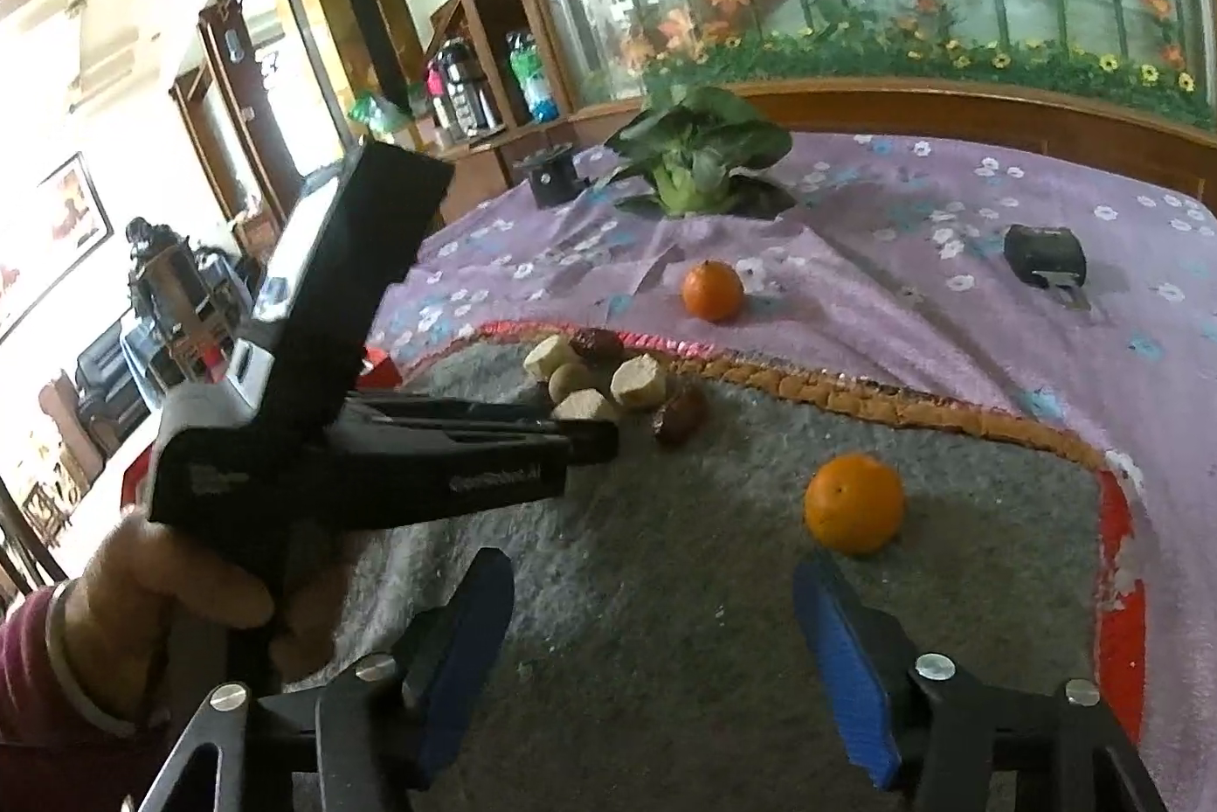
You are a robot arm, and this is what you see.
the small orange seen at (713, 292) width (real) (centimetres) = 3.5
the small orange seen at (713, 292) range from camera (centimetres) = 28.8
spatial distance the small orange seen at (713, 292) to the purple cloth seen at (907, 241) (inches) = 6.3
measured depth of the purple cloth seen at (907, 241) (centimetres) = 32.9
